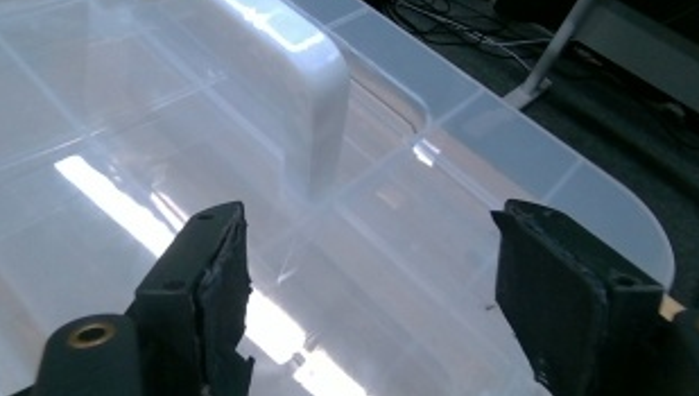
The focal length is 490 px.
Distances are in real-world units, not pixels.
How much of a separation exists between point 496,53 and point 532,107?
28.5 centimetres

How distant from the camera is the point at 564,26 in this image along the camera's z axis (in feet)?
4.809

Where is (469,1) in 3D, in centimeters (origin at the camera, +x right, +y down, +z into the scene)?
(48.4, -79.8, 201.3)

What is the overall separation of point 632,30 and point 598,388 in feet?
5.255

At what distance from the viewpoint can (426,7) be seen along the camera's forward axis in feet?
6.227

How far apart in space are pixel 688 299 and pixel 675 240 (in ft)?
0.632

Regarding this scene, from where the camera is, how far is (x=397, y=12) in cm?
183.8

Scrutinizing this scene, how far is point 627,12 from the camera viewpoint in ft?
4.624

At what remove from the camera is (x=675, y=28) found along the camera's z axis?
1561 mm

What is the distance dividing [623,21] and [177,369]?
1.636m

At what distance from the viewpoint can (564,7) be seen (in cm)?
187.6

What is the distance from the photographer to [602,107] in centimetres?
175.7

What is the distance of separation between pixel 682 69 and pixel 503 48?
0.607 meters

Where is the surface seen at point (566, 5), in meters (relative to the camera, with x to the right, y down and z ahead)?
(0.812, -0.720, 1.870)

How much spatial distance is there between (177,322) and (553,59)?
1.679 metres

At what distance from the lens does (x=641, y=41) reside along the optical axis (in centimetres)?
140.4

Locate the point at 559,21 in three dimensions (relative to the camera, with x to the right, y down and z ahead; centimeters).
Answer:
(80.6, -67.8, 191.7)

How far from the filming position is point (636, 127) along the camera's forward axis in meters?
1.731
